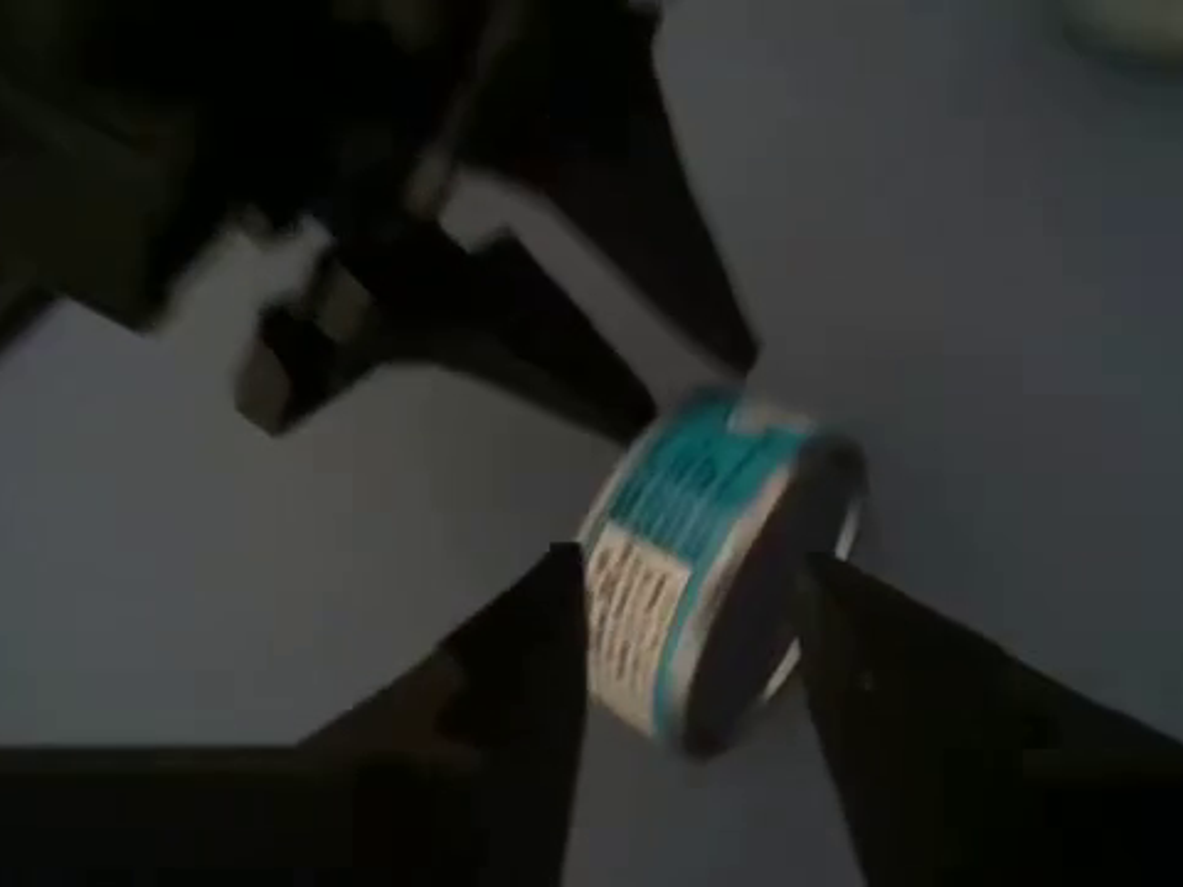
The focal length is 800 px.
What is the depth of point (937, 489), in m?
0.222
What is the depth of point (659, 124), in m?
0.168
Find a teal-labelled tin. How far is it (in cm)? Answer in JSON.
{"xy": [718, 592], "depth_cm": 14.8}
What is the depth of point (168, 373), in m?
0.398
